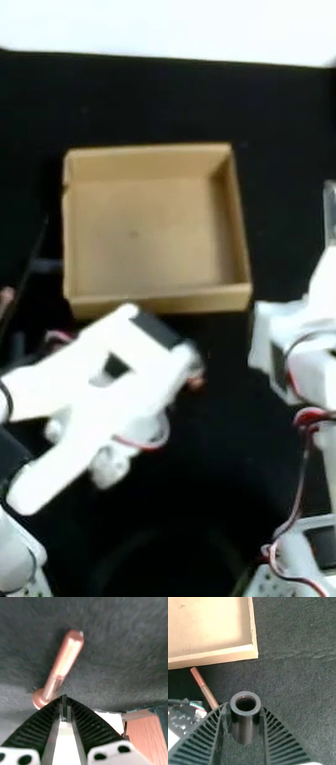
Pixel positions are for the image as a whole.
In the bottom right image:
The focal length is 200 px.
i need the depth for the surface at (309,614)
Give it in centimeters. Looks like 23.9 cm.
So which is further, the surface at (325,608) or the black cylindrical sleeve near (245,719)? Farther: the surface at (325,608)
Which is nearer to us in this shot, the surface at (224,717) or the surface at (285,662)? The surface at (224,717), I think.
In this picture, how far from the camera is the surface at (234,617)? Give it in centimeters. Roughly 25.1 cm.
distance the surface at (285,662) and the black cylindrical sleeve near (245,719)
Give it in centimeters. 13.2 cm or so.
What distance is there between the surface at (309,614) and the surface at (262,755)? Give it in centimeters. They're about 17.8 cm apart.
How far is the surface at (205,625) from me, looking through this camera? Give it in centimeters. It's 25.5 cm away.
